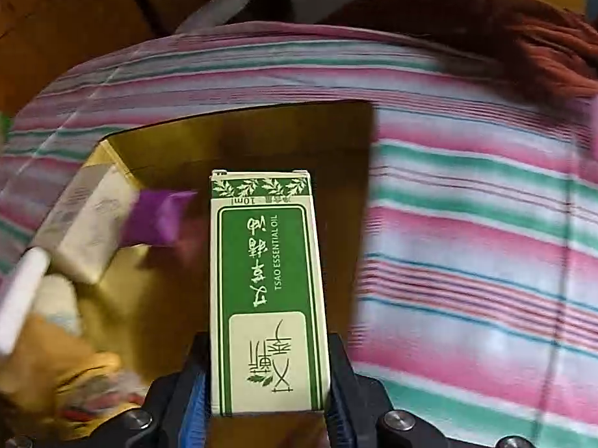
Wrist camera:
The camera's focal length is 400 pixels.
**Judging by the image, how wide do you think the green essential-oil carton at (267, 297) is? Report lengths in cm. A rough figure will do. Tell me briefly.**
About 3 centimetres across.

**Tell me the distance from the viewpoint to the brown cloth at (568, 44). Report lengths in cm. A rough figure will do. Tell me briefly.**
It's 27 centimetres away.

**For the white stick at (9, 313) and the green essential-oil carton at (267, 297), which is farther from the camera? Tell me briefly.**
The more distant is the white stick.

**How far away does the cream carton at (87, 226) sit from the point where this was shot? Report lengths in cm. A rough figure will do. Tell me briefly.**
Its depth is about 31 centimetres.

